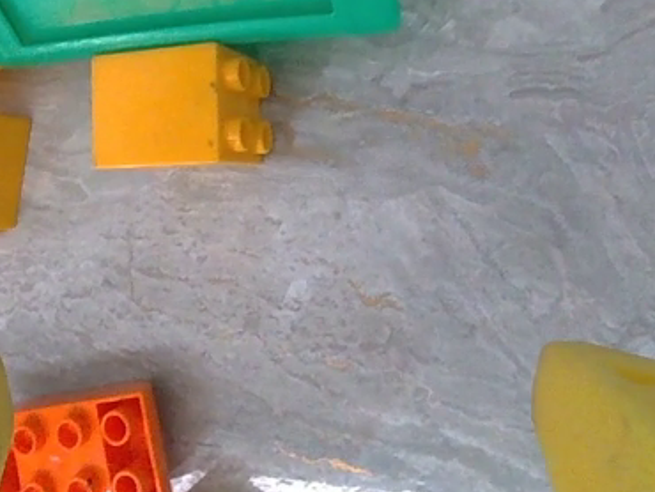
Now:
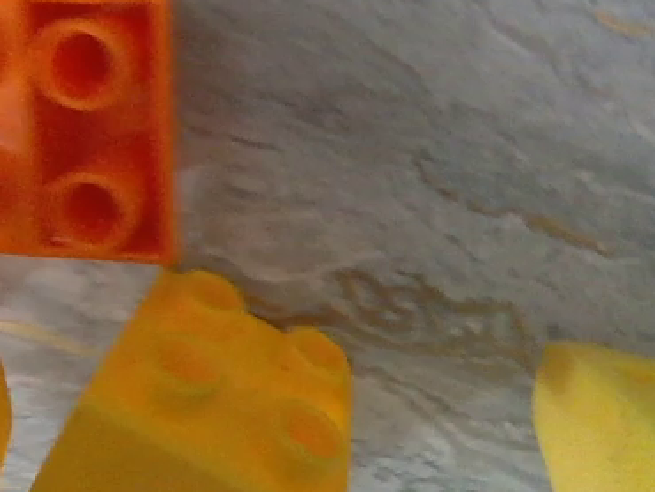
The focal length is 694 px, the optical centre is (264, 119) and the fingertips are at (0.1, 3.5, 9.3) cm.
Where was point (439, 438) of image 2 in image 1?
out of view
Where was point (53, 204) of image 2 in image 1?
[113, 487]
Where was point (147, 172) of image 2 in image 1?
[148, 467]
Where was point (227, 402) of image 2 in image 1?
out of view
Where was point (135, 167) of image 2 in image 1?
[142, 466]
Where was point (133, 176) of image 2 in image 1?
[142, 470]
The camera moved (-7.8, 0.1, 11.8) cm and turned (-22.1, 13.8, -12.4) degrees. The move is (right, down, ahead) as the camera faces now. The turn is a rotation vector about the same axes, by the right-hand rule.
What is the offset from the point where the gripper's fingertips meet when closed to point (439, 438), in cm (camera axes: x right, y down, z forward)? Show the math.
Same point in image 1: out of view, so can't triangulate
Depth ~ 10.1 cm
Right of the camera = (x - centre x) * depth / focal length = (439 - 264) * 10.1 / 694 = 2.5 cm
Down from the camera = (y - centre y) * depth / focal length = (438 - 119) * 10.1 / 694 = 4.6 cm
Offset = (right, down, depth) - fingertips = (2.5, 4.6, 10.1) - (0.1, 3.5, 9.3) = (2.4, 1.1, 0.8) cm
Between the fingers? maybe
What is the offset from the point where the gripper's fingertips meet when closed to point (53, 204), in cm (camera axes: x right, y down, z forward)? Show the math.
Same point in image 1: (113, 487)
Lens distortion: small
With the camera's turn undone = (113, 487) rotated by (22.1, -13.8, 12.4) degrees = (-96, 152)
Parallax in x = -96 - 53 = -149 px
Pixels from centre = -96 - 264 = -360 px
Depth = (focal length * move right - pixels from centre * move ahead) / parallax = (694 * (-7.8) - (-360) * 11.8) / (-149) = (-5413.2 - (-4248)) / (-149) = -1165.2 / (-149) = 7.8 cm
Right of the camera = (x - centre x) * depth / focal length = (53 - 264) * 7.8 / 694 = -2.4 cm
Down from the camera = (y - centre y) * depth / focal length = (204 - 119) * 7.8 / 694 = 1.0 cm
Offset = (right, down, depth) - fingertips = (-2.4, 1.0, 7.8) - (0.1, 3.5, 9.3) = (-2.5, -2.5, -1.5) cm
Between the fingers? no
